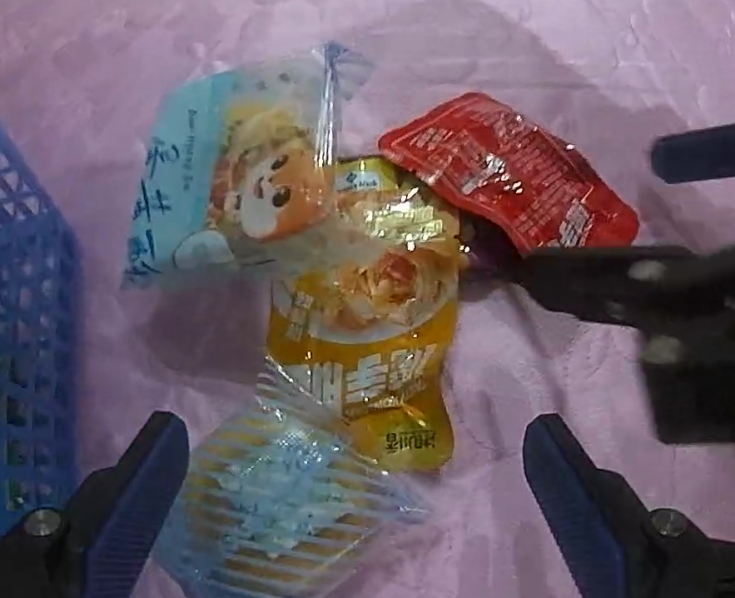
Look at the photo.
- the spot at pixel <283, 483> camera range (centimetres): 13.0
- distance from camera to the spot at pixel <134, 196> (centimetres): 18.2
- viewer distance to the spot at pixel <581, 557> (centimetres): 7.8
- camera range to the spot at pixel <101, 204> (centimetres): 18.2
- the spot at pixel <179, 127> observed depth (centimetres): 15.9
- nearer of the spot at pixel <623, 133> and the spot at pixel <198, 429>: spot at pixel <198, 429>
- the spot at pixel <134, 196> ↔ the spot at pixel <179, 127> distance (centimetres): 4.0
